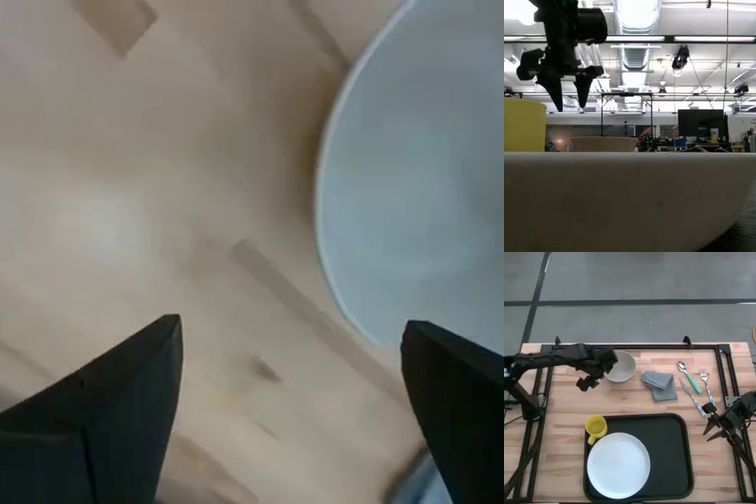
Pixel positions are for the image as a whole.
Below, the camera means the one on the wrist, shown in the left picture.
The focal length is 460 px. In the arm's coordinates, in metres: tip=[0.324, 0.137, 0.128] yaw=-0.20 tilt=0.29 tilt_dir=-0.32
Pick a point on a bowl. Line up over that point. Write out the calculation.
Bowl: at (500, 167)
Spot straight below the gripper: (190, 190)
Offset right in the picture ≈ 0.200 m
Offset up in the picture ≈ 0.003 m
Picture right, in the arm's axes = (cos(yaw), sin(yaw)) = (cos(-0.20), sin(-0.20)) = (0.980, -0.199)
Picture up, in the arm's axes = (-sin(yaw), cos(yaw)) = (0.199, 0.980)
Move = offset right × picture right + offset up × picture up = 0.200 × (0.980, -0.199) + 0.003 × (0.199, 0.980) = (0.197, -0.037) m
New position = tip + move = (0.324, 0.137) + (0.197, -0.037) = (0.521, 0.100) m
Length of the move = √(0.197² + (-0.037)²) = 0.200 m
Lined up before the move (within 0.02 m)? 0.200 ≥ 0.02, so no
